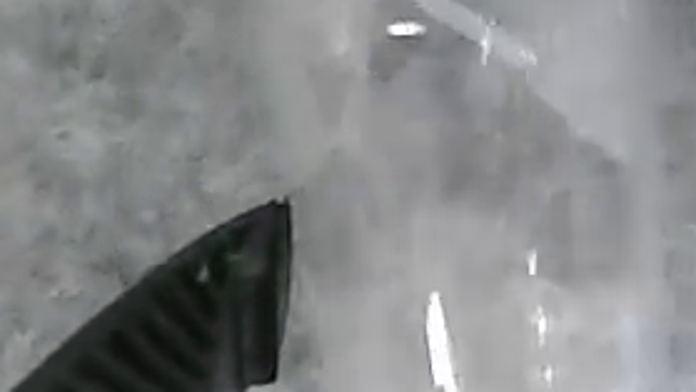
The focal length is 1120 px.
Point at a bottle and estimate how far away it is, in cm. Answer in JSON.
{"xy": [470, 183], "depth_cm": 13.6}
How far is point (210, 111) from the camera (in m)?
0.143
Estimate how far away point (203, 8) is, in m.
0.138
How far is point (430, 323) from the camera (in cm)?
14.2
